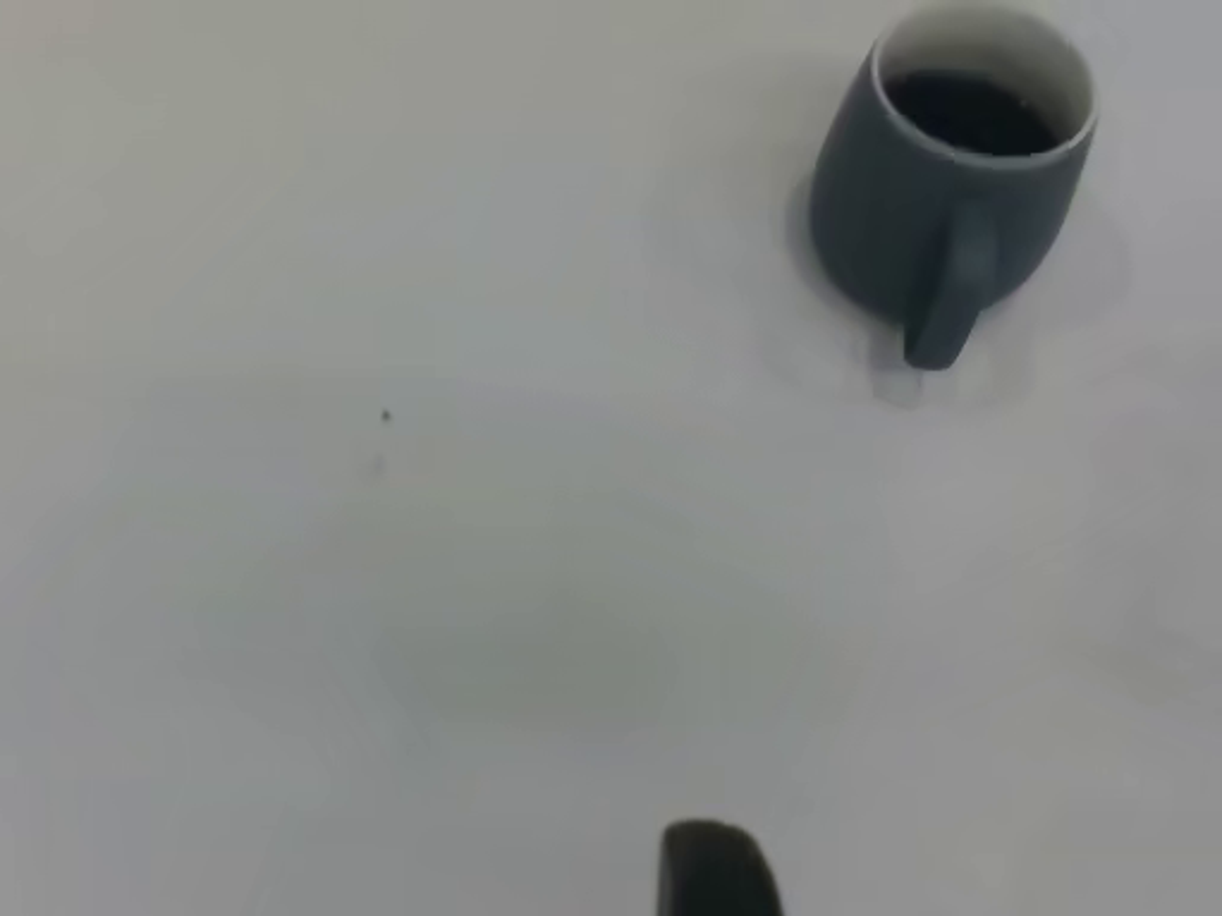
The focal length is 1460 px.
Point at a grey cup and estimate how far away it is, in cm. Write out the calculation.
Location: (952, 175)
Opposite edges: (835, 122), (1057, 233)
Span in pixels = √((1057 − 835)² + (233 − 122)²) = 248 px
Real span ≈ 8.9 cm
Depth = focal length × real span / span in pixels = 1460 × 8.9 / 248 = 52.4 cm
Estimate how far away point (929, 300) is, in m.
0.521
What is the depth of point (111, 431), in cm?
54.5
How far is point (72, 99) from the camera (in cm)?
62.3
